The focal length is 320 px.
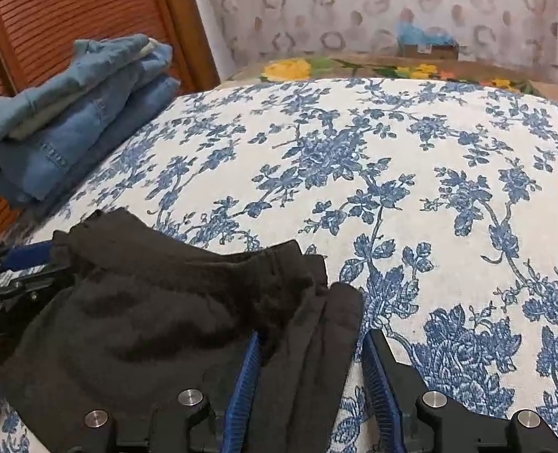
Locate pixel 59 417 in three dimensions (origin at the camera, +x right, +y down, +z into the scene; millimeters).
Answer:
(-115, 92, 115)

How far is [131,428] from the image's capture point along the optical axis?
67 mm

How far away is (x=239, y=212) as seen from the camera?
20.7 centimetres

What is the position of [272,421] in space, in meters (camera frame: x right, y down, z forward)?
(-0.004, 0.067, 0.098)

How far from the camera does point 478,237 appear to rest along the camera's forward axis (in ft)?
0.48

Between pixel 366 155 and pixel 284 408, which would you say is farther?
pixel 366 155

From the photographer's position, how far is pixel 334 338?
119mm

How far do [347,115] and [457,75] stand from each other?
1.03 meters

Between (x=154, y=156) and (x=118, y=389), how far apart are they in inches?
9.52

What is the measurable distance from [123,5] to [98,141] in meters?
0.96

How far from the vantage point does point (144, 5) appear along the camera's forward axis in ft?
3.16

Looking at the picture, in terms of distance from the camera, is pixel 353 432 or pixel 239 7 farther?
pixel 239 7

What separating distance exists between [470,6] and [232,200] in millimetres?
1978

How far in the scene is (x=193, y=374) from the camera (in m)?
0.12

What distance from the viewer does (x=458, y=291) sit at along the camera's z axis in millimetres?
128

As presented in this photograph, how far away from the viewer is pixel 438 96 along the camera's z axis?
267mm

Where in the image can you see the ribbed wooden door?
[41,0]
